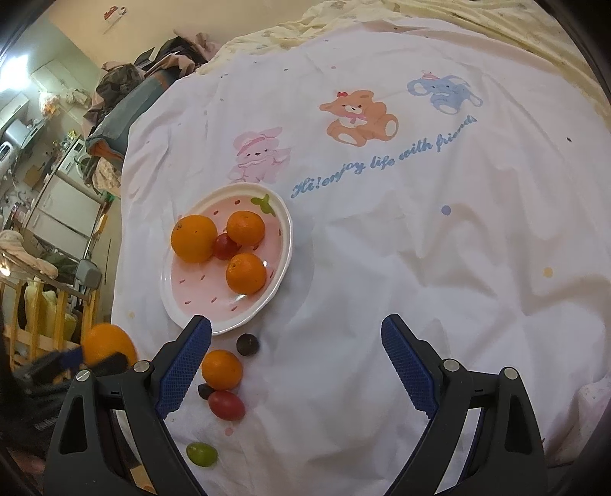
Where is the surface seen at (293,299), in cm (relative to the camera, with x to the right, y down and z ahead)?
(-0.2, 4.4, 22.5)

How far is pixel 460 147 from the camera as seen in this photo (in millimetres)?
200

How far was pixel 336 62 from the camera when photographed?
38.1 centimetres

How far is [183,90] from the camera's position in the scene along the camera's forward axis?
54.4 centimetres

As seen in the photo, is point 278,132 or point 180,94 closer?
point 278,132

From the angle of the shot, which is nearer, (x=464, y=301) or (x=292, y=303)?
(x=464, y=301)

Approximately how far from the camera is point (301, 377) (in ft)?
0.607

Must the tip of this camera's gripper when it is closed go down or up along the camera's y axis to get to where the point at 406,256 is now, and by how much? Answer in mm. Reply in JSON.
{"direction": "up", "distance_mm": 34}

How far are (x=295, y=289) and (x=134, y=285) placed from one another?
0.856 ft

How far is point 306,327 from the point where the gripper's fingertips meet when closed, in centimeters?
8.2

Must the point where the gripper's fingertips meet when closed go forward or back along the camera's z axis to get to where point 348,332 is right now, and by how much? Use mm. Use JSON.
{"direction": "forward", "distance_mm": 56}

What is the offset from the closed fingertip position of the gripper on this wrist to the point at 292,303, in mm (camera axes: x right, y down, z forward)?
(-5, 11, 95)

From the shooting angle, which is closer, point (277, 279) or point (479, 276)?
point (479, 276)

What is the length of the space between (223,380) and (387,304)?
16.5cm

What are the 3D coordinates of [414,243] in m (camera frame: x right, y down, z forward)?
(0.110, -0.010, 0.201)

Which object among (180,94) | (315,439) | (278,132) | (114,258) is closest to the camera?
(315,439)

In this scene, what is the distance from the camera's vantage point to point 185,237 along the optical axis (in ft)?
0.860

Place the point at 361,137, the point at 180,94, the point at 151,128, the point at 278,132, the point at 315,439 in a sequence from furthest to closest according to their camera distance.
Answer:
the point at 180,94
the point at 151,128
the point at 278,132
the point at 361,137
the point at 315,439

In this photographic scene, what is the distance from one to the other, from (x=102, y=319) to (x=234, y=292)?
1629 millimetres

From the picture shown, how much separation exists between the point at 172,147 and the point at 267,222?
0.385 metres

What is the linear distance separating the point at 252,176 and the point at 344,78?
0.263m

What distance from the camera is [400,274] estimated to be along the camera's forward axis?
7.68 inches

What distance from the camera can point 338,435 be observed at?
139 millimetres

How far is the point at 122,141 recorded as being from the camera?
1.369 ft

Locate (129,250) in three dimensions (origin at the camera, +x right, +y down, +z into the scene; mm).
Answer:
(-286, -6, 331)

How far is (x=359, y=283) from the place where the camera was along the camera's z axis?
0.198 meters

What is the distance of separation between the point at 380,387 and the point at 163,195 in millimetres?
446
